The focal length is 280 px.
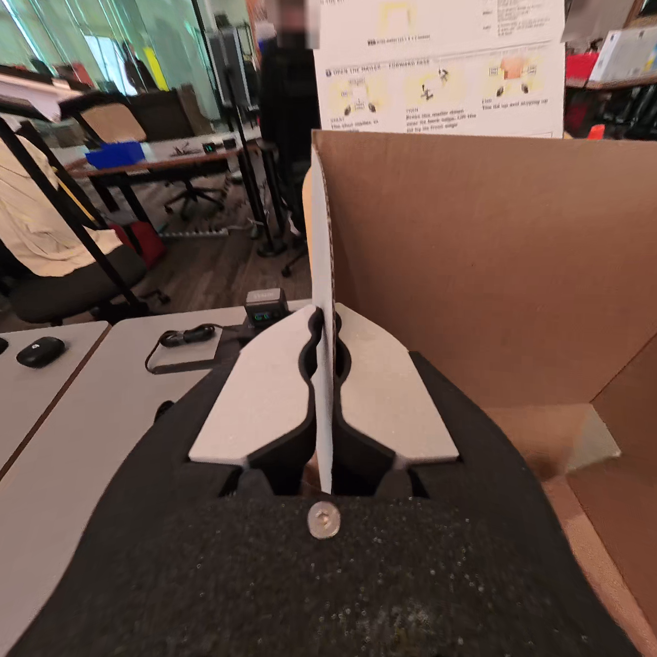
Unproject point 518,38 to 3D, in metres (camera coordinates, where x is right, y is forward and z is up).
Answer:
(0.214, 0.310, 0.326)

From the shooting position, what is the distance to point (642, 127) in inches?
127.69

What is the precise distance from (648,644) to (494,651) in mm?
405

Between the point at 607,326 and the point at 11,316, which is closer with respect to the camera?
the point at 607,326

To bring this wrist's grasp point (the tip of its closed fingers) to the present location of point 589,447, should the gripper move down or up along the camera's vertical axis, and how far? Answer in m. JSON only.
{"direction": "down", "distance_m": 0.137}

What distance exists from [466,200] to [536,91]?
30.0 cm

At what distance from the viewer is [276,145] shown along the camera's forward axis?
1397 millimetres

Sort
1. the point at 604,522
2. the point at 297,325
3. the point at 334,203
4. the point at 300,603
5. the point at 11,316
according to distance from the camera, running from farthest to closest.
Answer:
the point at 11,316 → the point at 604,522 → the point at 334,203 → the point at 297,325 → the point at 300,603

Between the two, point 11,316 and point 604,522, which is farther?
point 11,316

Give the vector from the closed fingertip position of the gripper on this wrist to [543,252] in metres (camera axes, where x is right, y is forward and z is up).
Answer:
(0.143, 0.038, 0.040)

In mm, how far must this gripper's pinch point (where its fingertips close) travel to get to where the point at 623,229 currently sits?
196

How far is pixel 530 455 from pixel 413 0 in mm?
523

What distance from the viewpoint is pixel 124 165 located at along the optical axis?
1.871 metres

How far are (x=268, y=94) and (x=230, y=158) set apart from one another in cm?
350.8

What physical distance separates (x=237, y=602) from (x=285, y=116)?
1554 mm

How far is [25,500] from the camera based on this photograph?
386mm

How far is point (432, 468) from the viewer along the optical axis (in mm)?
61

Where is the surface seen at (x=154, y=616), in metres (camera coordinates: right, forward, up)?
(-0.025, 0.039, -0.041)

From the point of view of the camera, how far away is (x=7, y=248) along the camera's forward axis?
124.3 centimetres

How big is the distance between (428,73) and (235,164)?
4.424 m

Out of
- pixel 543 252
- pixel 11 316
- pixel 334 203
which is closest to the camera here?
pixel 334 203

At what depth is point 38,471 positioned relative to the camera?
414 millimetres

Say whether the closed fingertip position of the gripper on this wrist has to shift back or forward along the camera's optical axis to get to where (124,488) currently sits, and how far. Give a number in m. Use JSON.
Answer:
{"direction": "back", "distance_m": 0.086}

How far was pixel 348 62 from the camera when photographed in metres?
0.312

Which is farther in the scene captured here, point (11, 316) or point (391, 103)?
point (11, 316)

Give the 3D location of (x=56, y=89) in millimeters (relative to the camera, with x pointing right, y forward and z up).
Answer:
(-555, 563, 489)

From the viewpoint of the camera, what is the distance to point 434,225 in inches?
6.60
